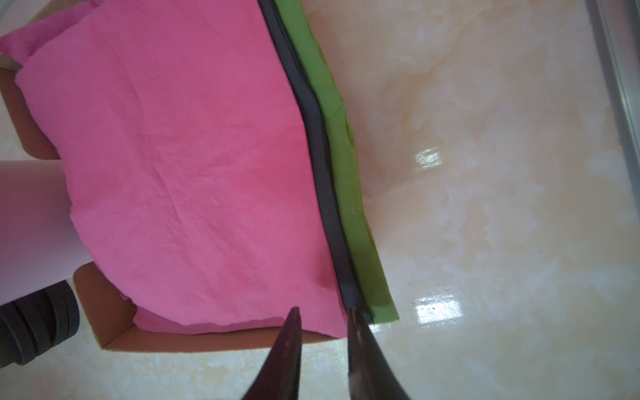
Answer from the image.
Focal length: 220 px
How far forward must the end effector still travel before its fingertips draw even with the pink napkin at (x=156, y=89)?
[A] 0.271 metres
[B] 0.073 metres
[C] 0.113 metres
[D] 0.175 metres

[B] 0.073 metres

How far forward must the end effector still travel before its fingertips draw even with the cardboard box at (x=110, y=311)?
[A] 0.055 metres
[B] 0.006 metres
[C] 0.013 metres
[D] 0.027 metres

[A] 0.055 metres

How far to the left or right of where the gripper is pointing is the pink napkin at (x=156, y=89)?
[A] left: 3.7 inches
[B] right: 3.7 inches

[A] left: 3.7 inches

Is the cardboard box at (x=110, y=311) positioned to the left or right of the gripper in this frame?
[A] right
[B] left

[B] left

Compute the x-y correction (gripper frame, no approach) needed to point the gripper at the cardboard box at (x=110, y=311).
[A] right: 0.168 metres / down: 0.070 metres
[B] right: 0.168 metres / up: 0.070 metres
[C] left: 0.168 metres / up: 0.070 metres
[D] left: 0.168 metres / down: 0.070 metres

[D] left: 0.168 metres / down: 0.070 metres

